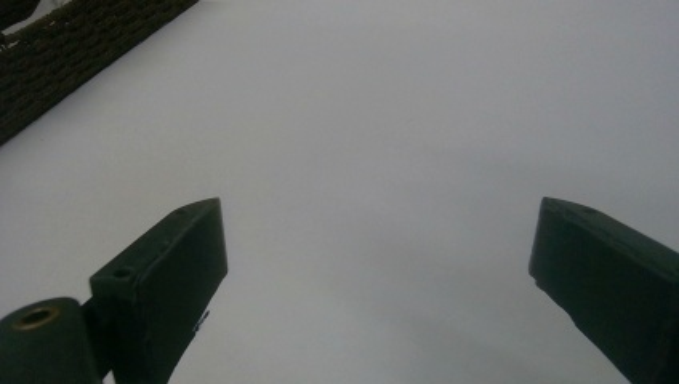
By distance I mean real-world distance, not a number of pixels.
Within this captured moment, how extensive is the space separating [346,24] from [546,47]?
7.29 inches

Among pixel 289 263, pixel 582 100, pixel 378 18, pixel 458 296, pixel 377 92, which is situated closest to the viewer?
pixel 458 296

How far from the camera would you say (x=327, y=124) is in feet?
0.868

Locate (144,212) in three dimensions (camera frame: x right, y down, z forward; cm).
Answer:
(-14.2, 1.5, 25.3)

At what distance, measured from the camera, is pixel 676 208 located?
165 millimetres

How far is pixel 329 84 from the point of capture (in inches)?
11.67

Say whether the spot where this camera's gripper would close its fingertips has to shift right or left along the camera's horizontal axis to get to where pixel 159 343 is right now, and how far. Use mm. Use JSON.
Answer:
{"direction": "left", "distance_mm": 42}

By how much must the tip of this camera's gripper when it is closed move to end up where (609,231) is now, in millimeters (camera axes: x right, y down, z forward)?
(48, 2, -39)

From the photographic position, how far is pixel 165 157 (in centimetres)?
28.6

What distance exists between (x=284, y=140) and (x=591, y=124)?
0.661 ft

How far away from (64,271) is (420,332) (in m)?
0.236

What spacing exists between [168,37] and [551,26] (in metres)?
0.426

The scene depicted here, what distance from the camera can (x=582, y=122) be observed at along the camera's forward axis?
21.0cm

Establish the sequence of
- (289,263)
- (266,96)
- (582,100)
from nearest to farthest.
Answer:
(289,263), (582,100), (266,96)

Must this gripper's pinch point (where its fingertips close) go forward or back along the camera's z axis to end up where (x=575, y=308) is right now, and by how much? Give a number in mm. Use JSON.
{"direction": "back", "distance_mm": 33}

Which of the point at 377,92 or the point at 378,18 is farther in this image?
the point at 378,18

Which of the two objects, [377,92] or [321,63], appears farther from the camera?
[321,63]

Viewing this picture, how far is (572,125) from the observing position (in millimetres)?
210

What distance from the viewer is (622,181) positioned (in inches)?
7.09

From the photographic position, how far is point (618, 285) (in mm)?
68

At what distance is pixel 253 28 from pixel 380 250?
0.327m

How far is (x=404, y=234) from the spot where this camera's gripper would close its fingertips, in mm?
85

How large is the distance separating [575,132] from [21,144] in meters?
0.493

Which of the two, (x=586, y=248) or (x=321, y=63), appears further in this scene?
(x=321, y=63)

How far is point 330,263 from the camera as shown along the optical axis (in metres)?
0.191

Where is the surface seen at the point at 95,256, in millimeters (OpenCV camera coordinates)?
(-166, 45, 236)

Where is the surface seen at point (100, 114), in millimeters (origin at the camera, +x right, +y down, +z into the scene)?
(-248, -80, 358)
